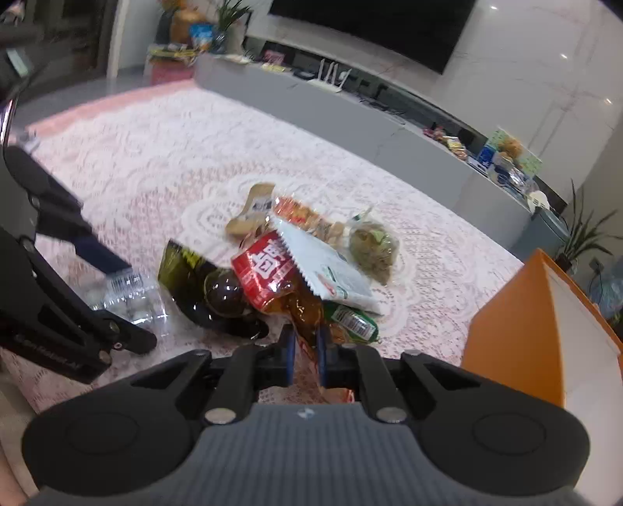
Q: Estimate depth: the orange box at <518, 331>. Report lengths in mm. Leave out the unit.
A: 183
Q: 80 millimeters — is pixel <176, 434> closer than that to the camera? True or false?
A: True.
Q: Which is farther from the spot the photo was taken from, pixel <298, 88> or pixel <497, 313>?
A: pixel <298, 88>
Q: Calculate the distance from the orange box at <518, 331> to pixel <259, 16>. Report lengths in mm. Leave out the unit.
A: 2336
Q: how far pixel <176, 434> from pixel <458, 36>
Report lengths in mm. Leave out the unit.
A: 1885
